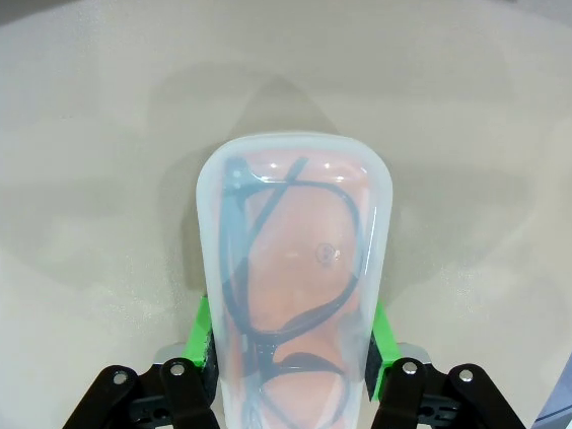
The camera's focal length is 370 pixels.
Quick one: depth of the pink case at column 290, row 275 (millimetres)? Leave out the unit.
118
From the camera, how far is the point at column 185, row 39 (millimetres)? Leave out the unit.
126
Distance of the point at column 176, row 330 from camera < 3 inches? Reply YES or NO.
NO
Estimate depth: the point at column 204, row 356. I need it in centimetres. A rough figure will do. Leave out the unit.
11
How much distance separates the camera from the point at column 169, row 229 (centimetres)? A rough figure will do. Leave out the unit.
15
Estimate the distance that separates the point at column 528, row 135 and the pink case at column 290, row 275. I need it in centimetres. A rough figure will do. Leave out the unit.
11
